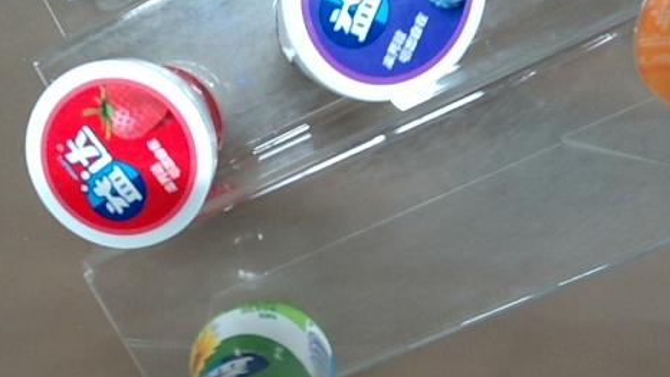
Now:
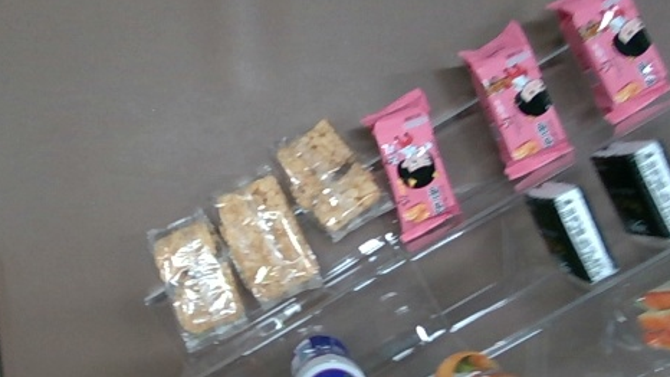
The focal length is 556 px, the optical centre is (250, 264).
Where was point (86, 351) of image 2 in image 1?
out of view
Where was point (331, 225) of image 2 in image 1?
out of view
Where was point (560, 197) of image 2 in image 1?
out of view
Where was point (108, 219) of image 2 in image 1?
out of view
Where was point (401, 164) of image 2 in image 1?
out of view
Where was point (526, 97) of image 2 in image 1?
out of view
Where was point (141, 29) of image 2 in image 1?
out of view
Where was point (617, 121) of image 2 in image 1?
out of view
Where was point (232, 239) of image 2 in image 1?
out of view
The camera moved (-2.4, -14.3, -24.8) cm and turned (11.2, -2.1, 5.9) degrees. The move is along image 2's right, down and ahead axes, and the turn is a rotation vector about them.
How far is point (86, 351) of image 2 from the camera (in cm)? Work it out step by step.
In image 1: out of view, so can't triangulate
Depth by eye ≈ 58.3 cm
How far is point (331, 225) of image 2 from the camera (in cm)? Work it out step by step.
In image 1: out of view, so can't triangulate
Depth by eye ≈ 50.4 cm
